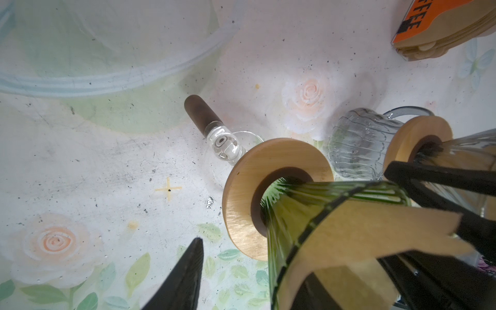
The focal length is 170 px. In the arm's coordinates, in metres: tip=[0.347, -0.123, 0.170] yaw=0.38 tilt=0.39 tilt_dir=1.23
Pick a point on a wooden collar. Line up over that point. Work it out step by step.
Wooden collar: at (241, 193)
Spot straight below the gripper: (227, 213)
Gap right in the image ≈ 0.012 m
Gap up in the image ≈ 0.013 m
Image right, in the arm's axes = (cos(yaw), sin(yaw)) = (cos(0.38), sin(0.38)) = (0.929, 0.371)
Image up, in the arm's axes = (-sin(yaw), cos(yaw)) = (-0.371, 0.929)
Move = gap right * image right + gap up * image up = 0.012 * (0.929, 0.371) + 0.013 * (-0.371, 0.929) = (0.006, 0.017) m
Goal = tip + move = (0.347, -0.123) + (0.006, 0.017) = (0.353, -0.106) m
Distance to move = sqrt(0.006^2 + 0.017^2) = 0.018 m
Already lined up (within 0.02 m)? 0.018 < 0.02, so yes
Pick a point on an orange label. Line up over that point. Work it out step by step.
Orange label: at (422, 19)
Spot straight below the gripper: (227, 213)
Gap right in the image ≈ 0.321 m
Gap up in the image ≈ 0.199 m
Image right, in the arm's axes = (cos(yaw), sin(yaw)) = (cos(0.38), sin(0.38)) = (0.929, 0.371)
Image up, in the arm's axes = (-sin(yaw), cos(yaw)) = (-0.371, 0.929)
Move = gap right * image right + gap up * image up = 0.321 * (0.929, 0.371) + 0.199 * (-0.371, 0.929) = (0.224, 0.304) m
Goal = tip + move = (0.347, -0.123) + (0.224, 0.304) = (0.571, 0.181) m
Distance to move = sqrt(0.224^2 + 0.304^2) = 0.378 m
Already lined up (within 0.02 m)? 0.378 >= 0.02, so no
